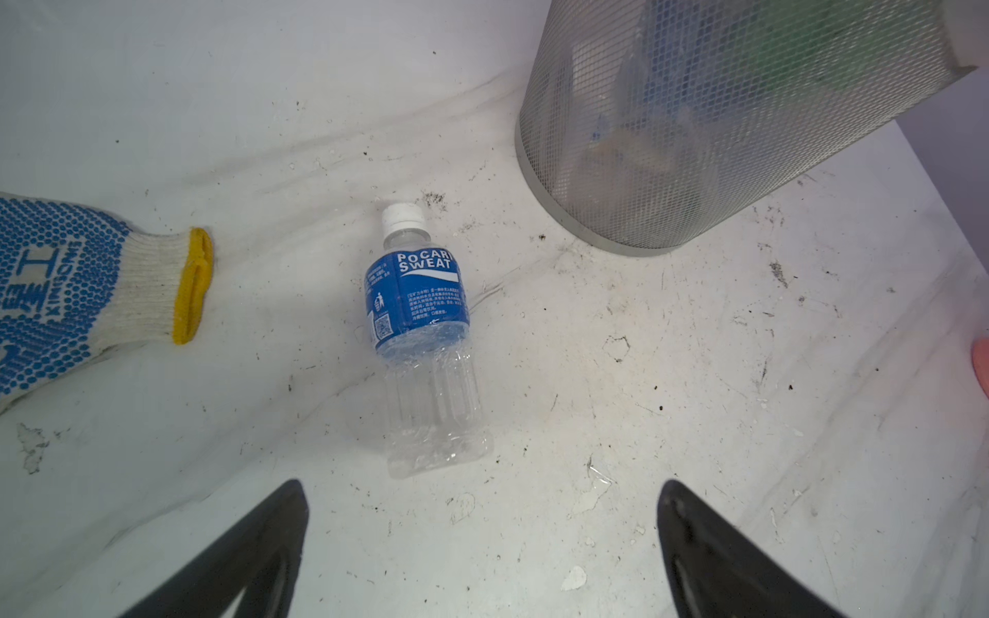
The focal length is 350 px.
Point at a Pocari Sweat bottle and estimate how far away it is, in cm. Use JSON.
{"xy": [413, 286], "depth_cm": 20.2}
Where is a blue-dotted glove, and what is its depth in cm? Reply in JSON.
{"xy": [101, 286], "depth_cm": 21.7}
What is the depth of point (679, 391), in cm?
28.8
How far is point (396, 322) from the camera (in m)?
0.198
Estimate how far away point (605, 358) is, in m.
0.283
